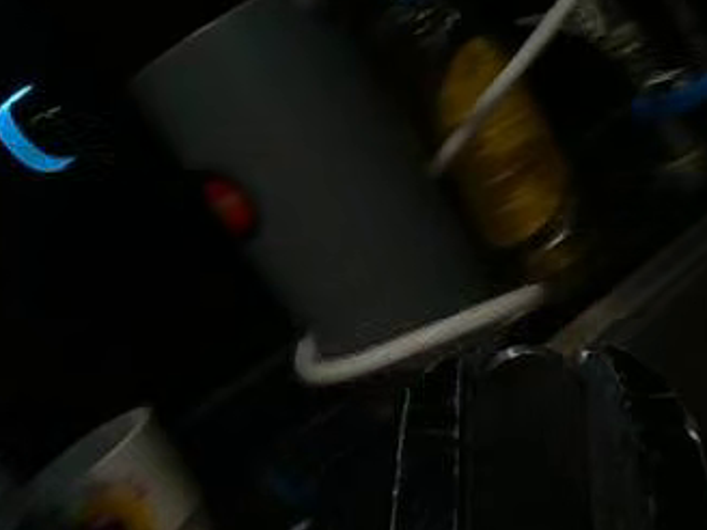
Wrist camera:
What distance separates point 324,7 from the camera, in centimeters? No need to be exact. 48 centimeters
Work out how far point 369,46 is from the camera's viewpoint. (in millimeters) 559 millimeters
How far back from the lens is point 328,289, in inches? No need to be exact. 20 inches
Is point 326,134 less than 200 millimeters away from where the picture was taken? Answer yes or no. No
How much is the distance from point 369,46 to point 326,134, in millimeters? 109 millimeters
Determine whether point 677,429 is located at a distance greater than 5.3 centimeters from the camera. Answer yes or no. Yes
